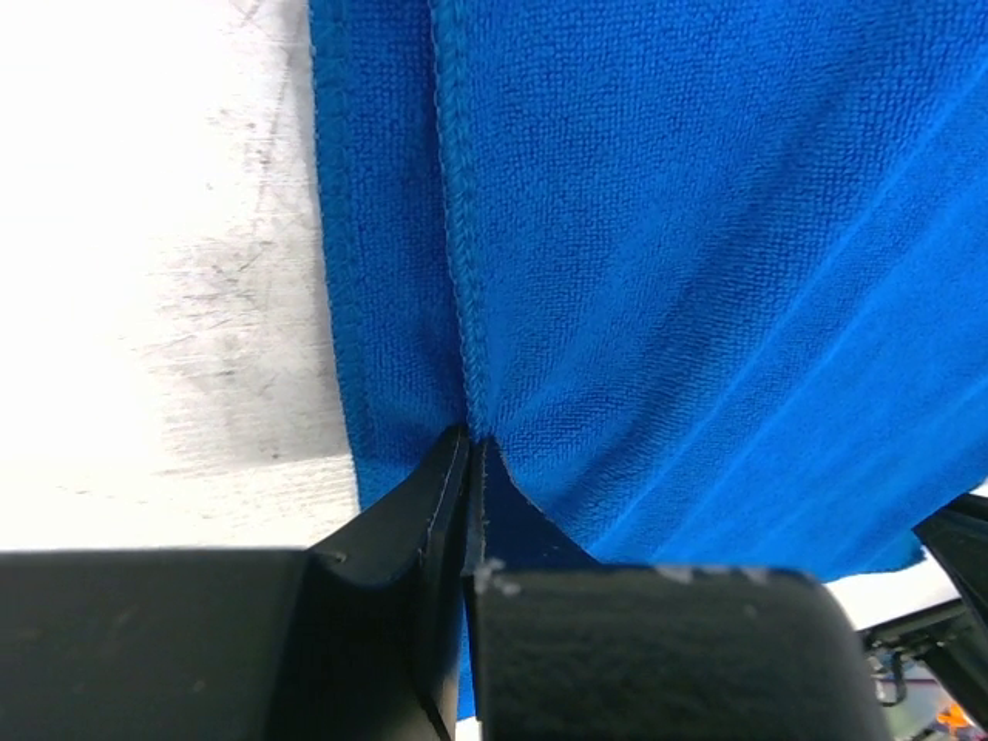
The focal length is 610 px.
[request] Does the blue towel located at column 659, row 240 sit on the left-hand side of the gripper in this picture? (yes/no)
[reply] no
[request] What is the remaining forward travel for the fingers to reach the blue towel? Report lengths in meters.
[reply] around 0.029 m
